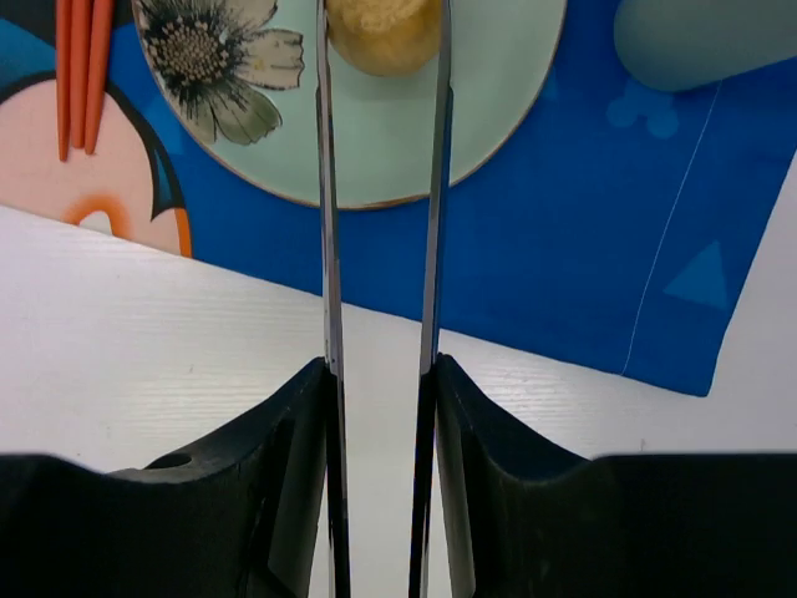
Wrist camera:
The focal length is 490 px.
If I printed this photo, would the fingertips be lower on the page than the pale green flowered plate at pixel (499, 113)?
Yes.
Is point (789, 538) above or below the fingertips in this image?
In the image, point (789, 538) is below the fingertips.
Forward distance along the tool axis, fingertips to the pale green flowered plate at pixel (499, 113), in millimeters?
Something like 128 mm.
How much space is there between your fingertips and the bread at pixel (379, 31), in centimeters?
It measures 13.1 cm.
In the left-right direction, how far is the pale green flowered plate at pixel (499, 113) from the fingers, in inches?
2.0 in to the right.
